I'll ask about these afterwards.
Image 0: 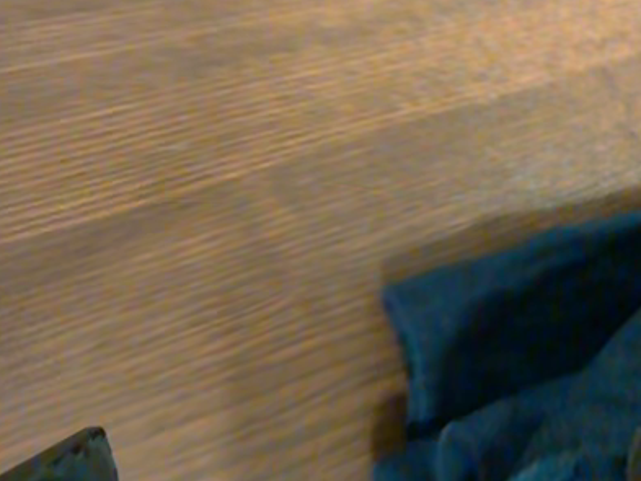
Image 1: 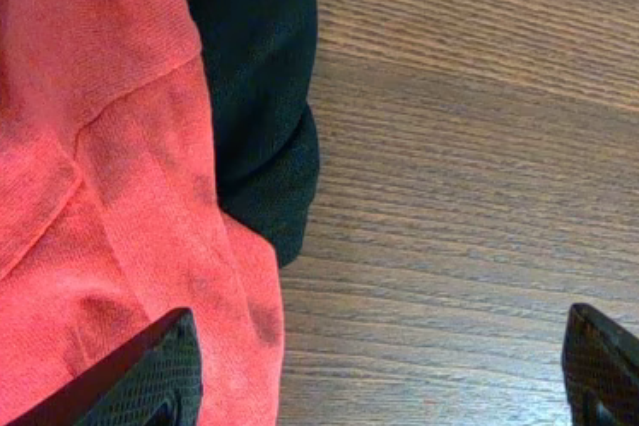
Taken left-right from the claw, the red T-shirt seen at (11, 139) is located 9 centimeters left.
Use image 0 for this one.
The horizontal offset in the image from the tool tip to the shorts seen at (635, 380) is 7 centimeters right.
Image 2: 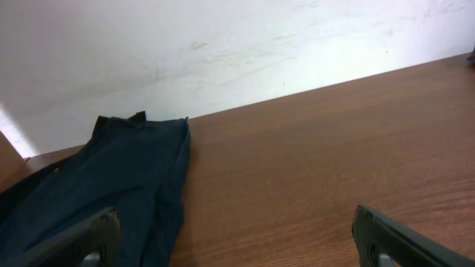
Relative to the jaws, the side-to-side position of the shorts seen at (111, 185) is 18 centimeters left.
